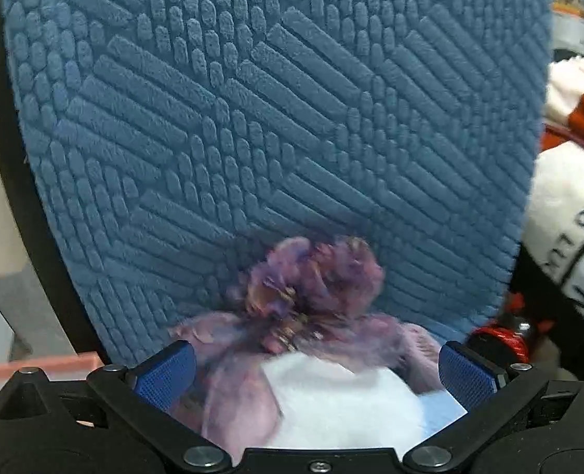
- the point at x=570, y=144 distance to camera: 358 millimeters.
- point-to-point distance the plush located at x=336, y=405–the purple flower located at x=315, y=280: 81 millimeters.
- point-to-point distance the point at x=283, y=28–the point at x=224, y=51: 35 millimeters.
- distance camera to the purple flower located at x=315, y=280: 251 millimeters.
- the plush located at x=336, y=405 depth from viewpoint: 211 millimeters.
